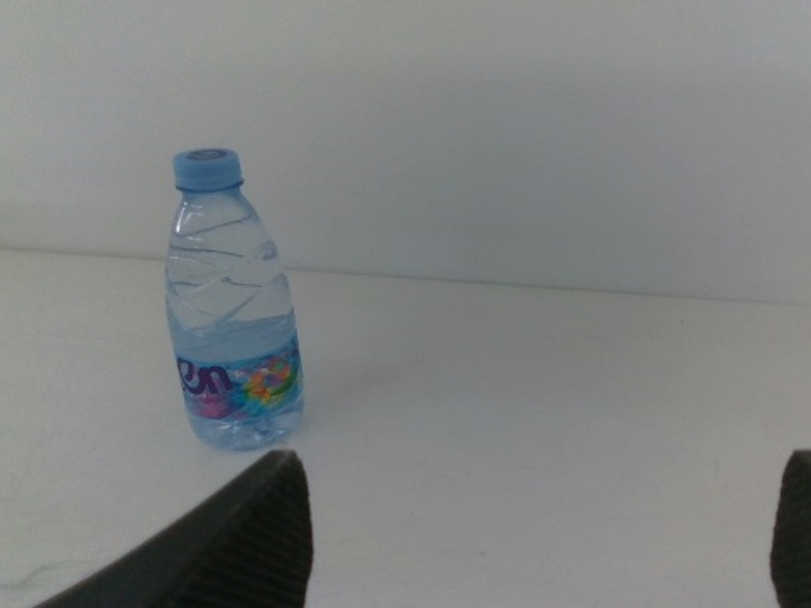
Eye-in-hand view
Sliding the bottle at column 227, row 286 straight sideways out of the frame, which way is the shorter trip, left or right?
Answer: left
If the robot must push one through a tight opening, which is the safer choice, the round blue cap at column 205, row 168 or the bottle at column 227, row 286?
Answer: the round blue cap
Which side of the frame, right or left, holds the round blue cap at column 205, row 168?
Answer: left
